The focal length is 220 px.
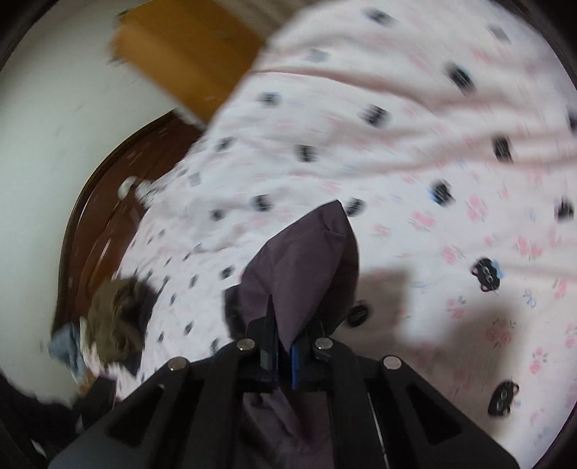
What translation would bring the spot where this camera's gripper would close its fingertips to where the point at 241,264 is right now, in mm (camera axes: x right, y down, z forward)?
(-77, 4, 259)

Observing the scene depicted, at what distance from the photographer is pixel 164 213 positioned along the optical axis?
0.655 m

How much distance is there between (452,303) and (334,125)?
0.241 metres

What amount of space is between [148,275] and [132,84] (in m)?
1.318

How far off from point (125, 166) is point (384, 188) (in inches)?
50.12

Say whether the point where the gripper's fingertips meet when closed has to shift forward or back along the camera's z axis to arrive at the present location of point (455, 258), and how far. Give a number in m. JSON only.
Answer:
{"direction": "forward", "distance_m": 0.030}

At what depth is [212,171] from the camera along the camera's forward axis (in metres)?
0.400

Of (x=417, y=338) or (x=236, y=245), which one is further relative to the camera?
(x=236, y=245)

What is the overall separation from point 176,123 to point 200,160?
1.030 m

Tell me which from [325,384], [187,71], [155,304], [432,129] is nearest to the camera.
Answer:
[325,384]

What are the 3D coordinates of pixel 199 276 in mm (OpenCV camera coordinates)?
(-196, 78, 481)

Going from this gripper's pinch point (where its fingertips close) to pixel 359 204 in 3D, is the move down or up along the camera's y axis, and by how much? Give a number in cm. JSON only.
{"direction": "up", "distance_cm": 8.5}

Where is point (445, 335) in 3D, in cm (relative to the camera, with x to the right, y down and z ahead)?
(13.3, 7.7, 13.5)

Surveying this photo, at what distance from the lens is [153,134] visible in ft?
3.399

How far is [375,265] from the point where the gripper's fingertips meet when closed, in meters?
0.131

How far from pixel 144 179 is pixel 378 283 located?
1255mm

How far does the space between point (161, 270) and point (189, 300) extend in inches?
11.90

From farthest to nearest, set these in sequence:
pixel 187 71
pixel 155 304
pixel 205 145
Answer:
pixel 187 71, pixel 155 304, pixel 205 145

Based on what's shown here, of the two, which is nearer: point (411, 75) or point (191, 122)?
point (411, 75)

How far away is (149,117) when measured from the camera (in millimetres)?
1079

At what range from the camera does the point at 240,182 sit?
14.68 inches

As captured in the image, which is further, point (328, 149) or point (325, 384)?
point (328, 149)

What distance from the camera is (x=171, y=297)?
21.24 inches

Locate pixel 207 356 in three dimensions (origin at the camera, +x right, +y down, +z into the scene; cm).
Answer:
(-13.2, 19.5, 32.8)

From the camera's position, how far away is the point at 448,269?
160 millimetres

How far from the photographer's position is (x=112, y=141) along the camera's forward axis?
97.9 centimetres

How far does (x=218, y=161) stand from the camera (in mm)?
388
